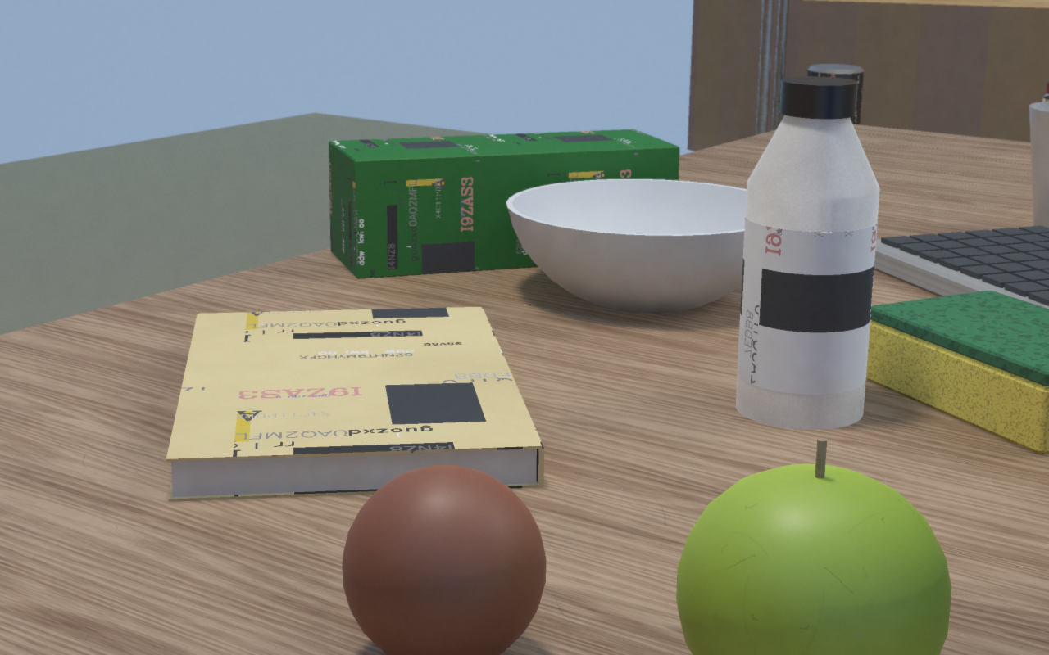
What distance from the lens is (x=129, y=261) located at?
4232 mm

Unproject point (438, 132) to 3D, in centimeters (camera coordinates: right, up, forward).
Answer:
(-34.1, 77.8, 641.8)

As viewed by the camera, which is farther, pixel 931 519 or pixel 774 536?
pixel 931 519

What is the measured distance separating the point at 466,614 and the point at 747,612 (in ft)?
0.246

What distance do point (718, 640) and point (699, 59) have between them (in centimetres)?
567.8

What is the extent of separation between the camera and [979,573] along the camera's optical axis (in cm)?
51.9

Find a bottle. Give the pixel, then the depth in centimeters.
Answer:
[808, 264], 63.3 centimeters

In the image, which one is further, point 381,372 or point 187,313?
point 187,313

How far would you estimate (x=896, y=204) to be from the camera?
3.632ft

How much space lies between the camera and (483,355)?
690 millimetres

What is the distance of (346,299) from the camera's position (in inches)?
33.13

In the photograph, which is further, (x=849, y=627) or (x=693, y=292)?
(x=693, y=292)

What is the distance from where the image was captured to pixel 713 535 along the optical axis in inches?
16.19

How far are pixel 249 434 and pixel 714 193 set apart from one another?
38.6cm

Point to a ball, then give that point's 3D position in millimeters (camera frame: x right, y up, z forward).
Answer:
(443, 564), at (-21, -62, 421)

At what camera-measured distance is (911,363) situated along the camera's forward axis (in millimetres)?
686

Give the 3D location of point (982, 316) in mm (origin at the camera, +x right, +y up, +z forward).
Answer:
(197, 5, 694)

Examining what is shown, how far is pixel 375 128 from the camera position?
6.499 metres

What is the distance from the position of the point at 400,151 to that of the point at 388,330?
193mm
